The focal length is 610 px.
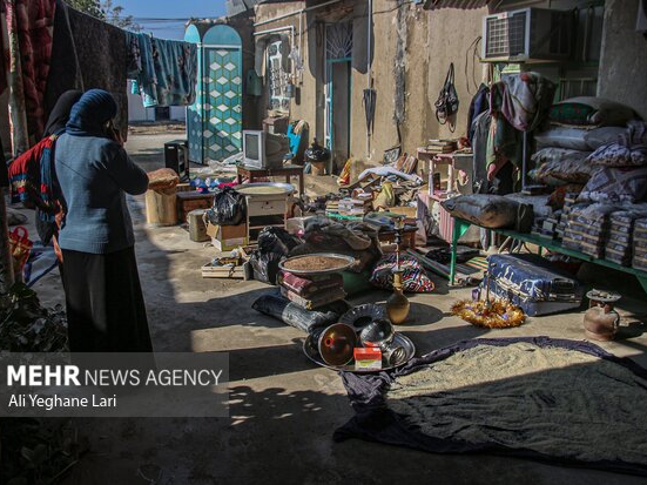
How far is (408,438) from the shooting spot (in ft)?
11.9

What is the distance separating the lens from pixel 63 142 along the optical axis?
3917mm

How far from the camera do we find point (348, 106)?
13861 mm

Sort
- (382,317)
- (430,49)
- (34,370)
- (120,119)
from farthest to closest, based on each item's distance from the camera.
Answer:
1. (430,49)
2. (120,119)
3. (382,317)
4. (34,370)

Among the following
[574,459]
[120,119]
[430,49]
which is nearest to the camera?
[574,459]

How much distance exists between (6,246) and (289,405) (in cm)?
243

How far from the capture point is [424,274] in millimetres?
6485

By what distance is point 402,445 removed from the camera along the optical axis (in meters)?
3.58

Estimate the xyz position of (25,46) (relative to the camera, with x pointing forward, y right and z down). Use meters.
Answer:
(4.71, -2.28, -1.50)

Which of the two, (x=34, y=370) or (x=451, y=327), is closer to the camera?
(x=34, y=370)

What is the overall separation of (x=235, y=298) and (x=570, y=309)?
3.27 meters

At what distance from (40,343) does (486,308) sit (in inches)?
147

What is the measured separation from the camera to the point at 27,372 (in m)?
4.12

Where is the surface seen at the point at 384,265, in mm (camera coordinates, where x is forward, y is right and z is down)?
(6398, 641, 246)

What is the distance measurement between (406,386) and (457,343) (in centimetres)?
89

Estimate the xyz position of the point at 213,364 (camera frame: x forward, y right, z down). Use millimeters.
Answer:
(4685, -844, 934)

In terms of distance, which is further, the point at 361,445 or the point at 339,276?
the point at 339,276

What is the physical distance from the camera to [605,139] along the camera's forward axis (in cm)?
556

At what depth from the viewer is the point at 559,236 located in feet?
18.1

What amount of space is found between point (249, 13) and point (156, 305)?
13130 mm

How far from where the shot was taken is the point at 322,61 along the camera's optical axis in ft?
45.9

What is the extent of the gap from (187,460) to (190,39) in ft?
48.5

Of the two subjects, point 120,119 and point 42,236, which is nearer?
point 42,236
